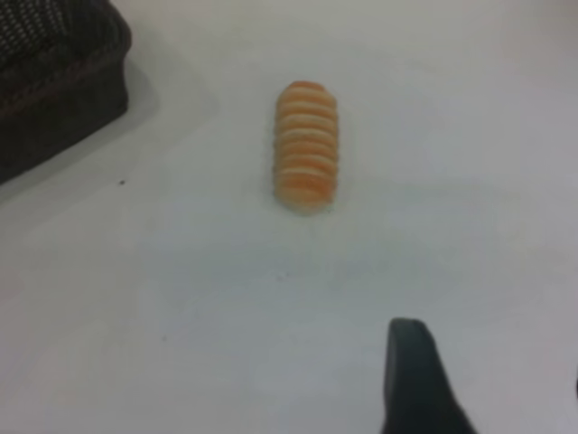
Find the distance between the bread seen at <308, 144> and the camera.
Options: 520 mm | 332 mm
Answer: 520 mm
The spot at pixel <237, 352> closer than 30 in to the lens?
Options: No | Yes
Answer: Yes
